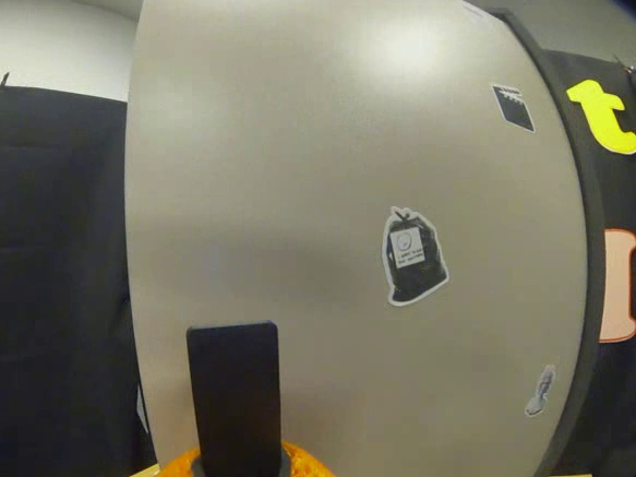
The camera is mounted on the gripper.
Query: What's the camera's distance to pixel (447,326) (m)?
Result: about 0.139 metres
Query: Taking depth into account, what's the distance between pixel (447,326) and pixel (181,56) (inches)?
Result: about 7.2 inches
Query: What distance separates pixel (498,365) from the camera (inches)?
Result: about 5.6 inches
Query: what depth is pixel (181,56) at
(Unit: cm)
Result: about 13.8 centimetres
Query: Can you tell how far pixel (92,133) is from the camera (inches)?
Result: about 25.9 inches
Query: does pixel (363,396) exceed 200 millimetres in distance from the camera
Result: nope
